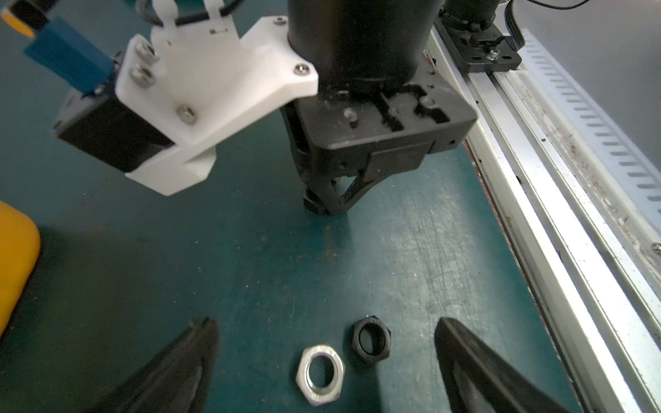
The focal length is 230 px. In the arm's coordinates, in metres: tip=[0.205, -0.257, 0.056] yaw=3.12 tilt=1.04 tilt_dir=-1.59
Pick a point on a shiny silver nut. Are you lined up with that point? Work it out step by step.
Shiny silver nut: at (320, 396)
Where the gripper would land if it went straight down: (327, 338)
Offset right in the image ≈ -0.003 m
Offset up in the image ≈ -0.025 m
Image right, in the arm's axes = (cos(yaw), sin(yaw)) = (cos(3.12), sin(3.12)) = (-1.000, 0.022)
Image up, in the arm's axes = (-sin(yaw), cos(yaw)) = (-0.022, -1.000)
Move = offset right × image right + offset up × image up = -0.003 × (-1.000, 0.022) + (-0.025) × (-0.022, -1.000) = (0.004, 0.025) m
Target = tip + move = (0.205, -0.257) + (0.004, 0.025) = (0.209, -0.232) m
Distance to move = √(0.004² + 0.025²) = 0.025 m
Lined up (within 0.02 m)? 0.025 ≥ 0.02, so no
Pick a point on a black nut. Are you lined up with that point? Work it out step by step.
Black nut: at (373, 324)
Where the gripper would land if it went straight down: (327, 338)
Offset right in the image ≈ 0.026 m
Offset up in the image ≈ 0.006 m
Image right, in the arm's axes = (cos(yaw), sin(yaw)) = (cos(3.12), sin(3.12)) = (-1.000, 0.022)
Image up, in the arm's axes = (-sin(yaw), cos(yaw)) = (-0.022, -1.000)
Move = offset right × image right + offset up × image up = 0.026 × (-1.000, 0.022) + 0.006 × (-0.022, -1.000) = (-0.026, -0.005) m
Target = tip + move = (0.205, -0.257) + (-0.026, -0.005) = (0.179, -0.262) m
Distance to move = √((-0.026)² + (-0.005)²) = 0.026 m
Lined up (within 0.02 m)? 0.026 ≥ 0.02, so no
